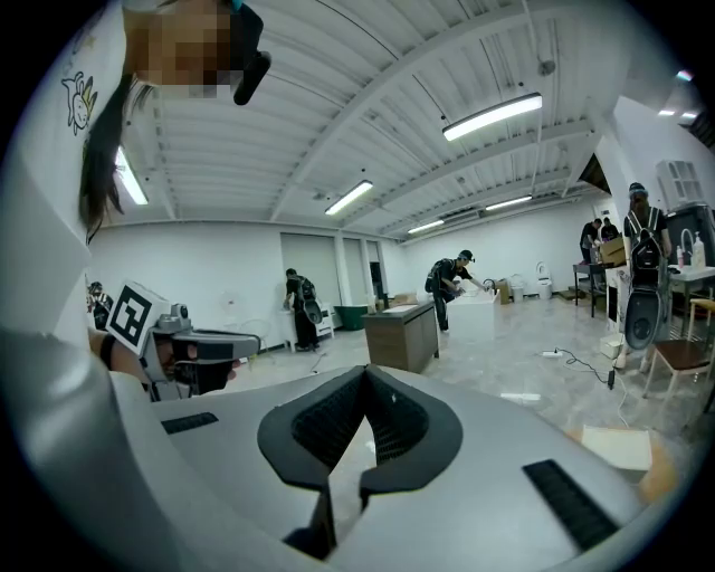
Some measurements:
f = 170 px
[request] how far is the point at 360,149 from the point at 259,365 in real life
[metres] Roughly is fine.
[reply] Between the point at 259,365 and the point at 360,149, the distance is 3.6 m.
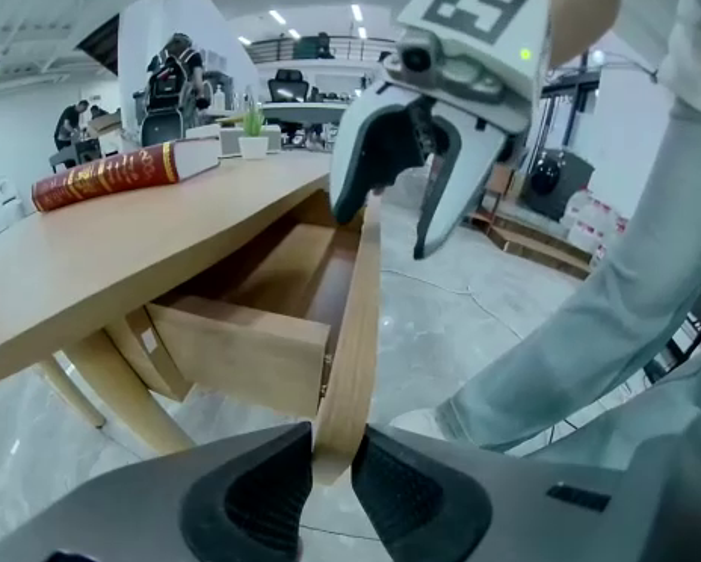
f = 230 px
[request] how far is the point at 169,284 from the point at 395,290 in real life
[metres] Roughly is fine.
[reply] Between the point at 395,290 and the point at 169,284, the distance is 0.9 m.
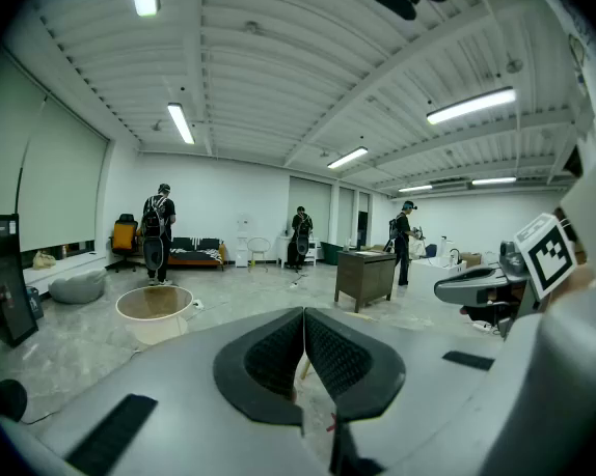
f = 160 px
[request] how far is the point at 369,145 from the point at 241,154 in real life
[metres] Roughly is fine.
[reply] Between the point at 241,154 and the point at 369,145, the distance is 3.0 m.
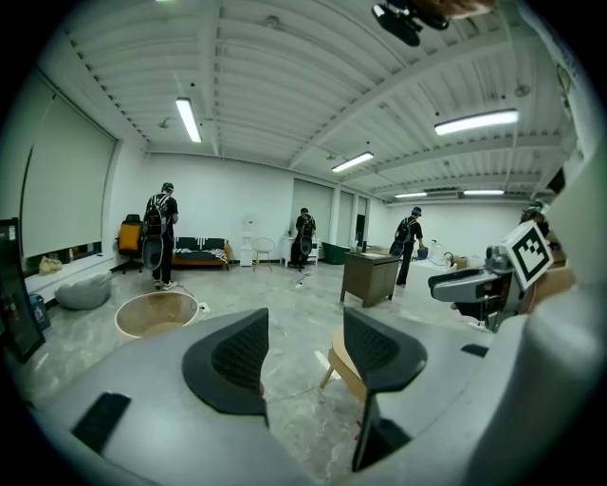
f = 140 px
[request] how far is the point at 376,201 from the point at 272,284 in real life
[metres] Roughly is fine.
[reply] Between the point at 272,284 and the point at 376,201, the distance is 5.2 m.
